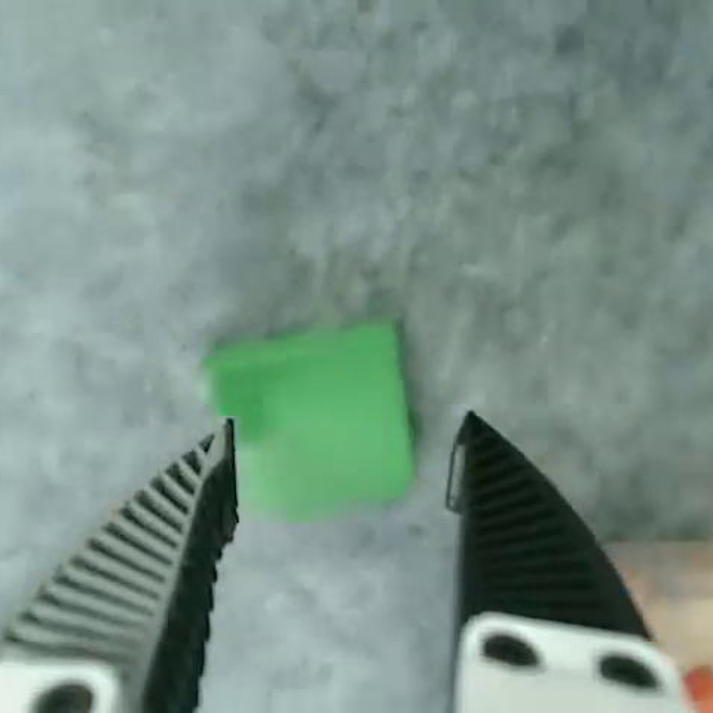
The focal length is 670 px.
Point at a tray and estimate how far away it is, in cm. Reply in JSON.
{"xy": [704, 571], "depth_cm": 14.6}
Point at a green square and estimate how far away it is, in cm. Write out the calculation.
Pixel: (314, 418)
Edge pixels: (301, 332), (324, 514)
Size in pixels = √((324 - 301)² + (514 - 332)²) = 183 px
Real size ≈ 3.7 cm
Distance = focal length × real size / size in pixels = 670 × 3.7 / 183 = 13.5 cm
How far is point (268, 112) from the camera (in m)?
0.11
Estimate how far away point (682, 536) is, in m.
0.15
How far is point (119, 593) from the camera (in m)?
0.09
